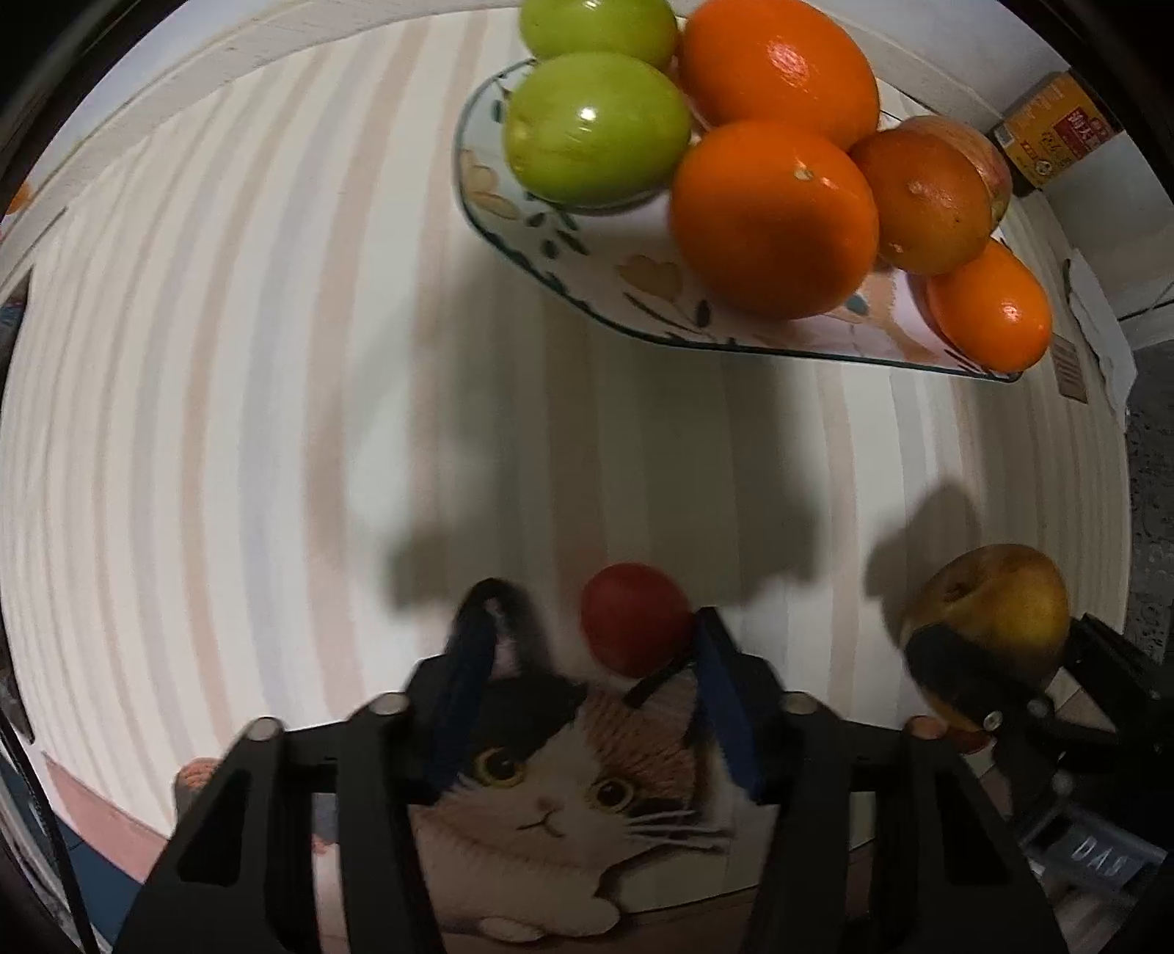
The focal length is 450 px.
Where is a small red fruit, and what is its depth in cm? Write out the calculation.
Location: (636, 618)
Edges: (586, 645), (682, 591)
Apparent span = sqrt((682 - 586)**2 + (645 - 591)**2) = 110 px
True span ~ 3.1 cm
Distance = focal length * true span / apparent span = 450 * 3.1 / 110 = 12.7 cm
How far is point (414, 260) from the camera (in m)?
0.136
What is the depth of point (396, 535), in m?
0.133
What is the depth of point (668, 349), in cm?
14.3
